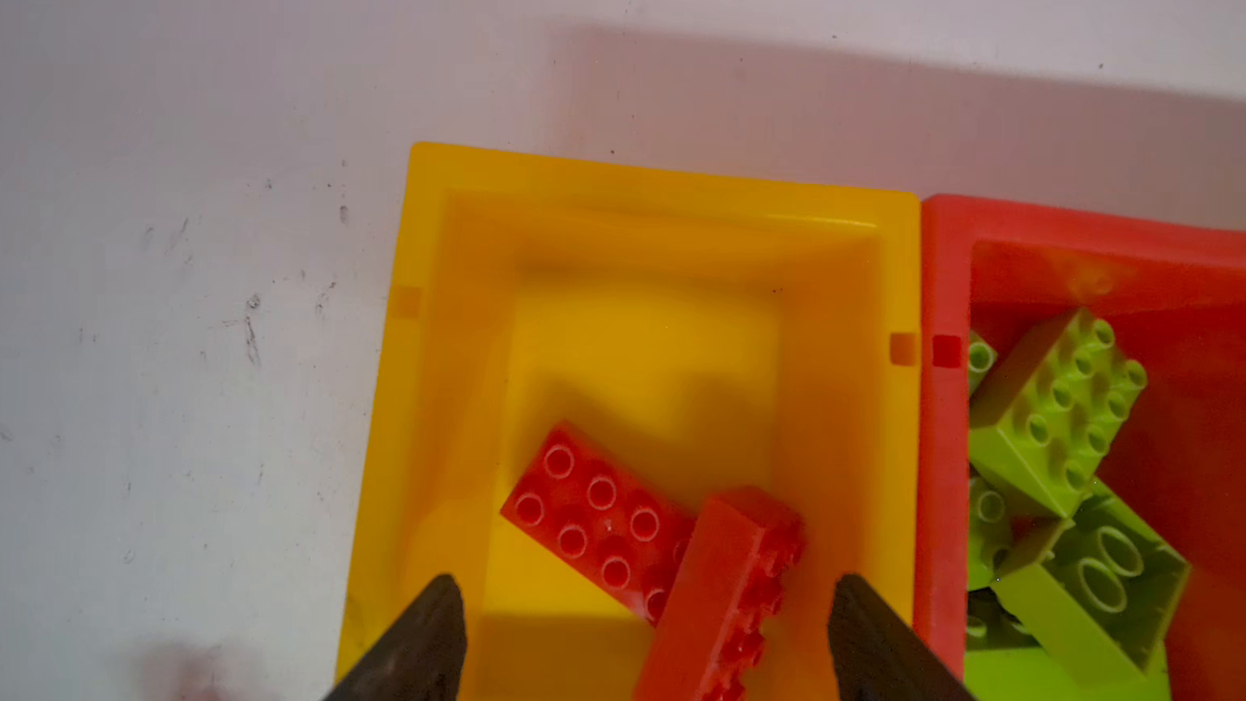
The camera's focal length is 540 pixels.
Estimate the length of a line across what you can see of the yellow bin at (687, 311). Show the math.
Real size ≈ 12.0 cm
Edge pixels: (366, 460), (914, 516)
Size in the image = √((914 - 366)² + (516 - 460)²) = 551 px
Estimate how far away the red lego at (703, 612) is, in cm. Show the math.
Real size ≈ 2.7 cm
Edge pixels: (670, 599), (759, 634)
Size in the image = √((759 - 670)² + (634 - 599)²) = 96 px
Depth = focal length · real size / size in the image = 540 · 2.7 / 96 = 15.2 cm
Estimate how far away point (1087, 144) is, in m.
0.21
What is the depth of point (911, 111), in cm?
21.3
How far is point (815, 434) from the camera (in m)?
0.16
